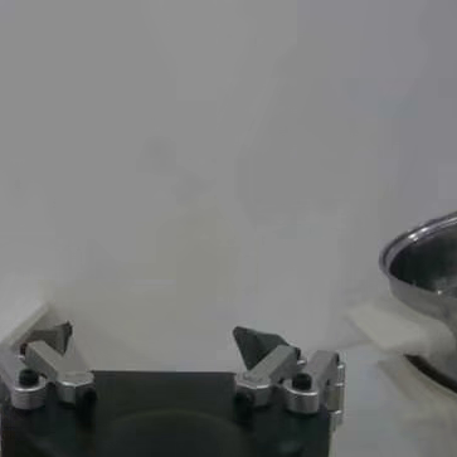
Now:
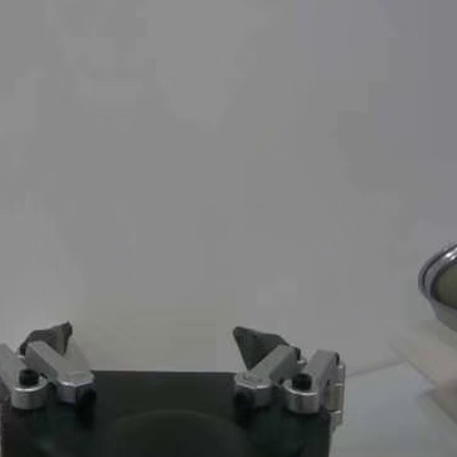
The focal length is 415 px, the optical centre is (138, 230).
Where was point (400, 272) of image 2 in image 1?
[373, 254]
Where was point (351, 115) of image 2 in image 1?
[336, 96]
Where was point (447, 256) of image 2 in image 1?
[410, 237]
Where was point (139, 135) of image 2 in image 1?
[126, 105]
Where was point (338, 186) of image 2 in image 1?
[318, 167]
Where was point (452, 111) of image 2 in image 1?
[434, 98]
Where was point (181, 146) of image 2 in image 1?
[168, 119]
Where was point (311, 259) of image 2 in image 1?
[288, 238]
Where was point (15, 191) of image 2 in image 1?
[1, 157]
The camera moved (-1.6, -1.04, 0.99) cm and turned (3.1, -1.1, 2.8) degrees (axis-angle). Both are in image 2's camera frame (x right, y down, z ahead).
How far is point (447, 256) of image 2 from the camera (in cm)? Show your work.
Match in image 1: (410, 237)
Lens distortion: too large to triangulate
Depth by eye ≈ 39.4 cm
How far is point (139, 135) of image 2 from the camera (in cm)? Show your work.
Match in image 1: (126, 105)
Lens distortion: small
Corrected for the turn = (126, 105) rotated by (-3.1, 1.1, -2.8) degrees = (129, 130)
Shift in x = 129 - 139 = -10 px
Pixels from centre = 129 - 138 = -9 px
Depth = (focal length · move right - pixels from centre · move ahead) / shift = (415 · (-1.6) - (-9) · 0.99) / (-10) = (-664 - (-8.91)) / (-10) = -655.09 / (-10) = 65.5 cm
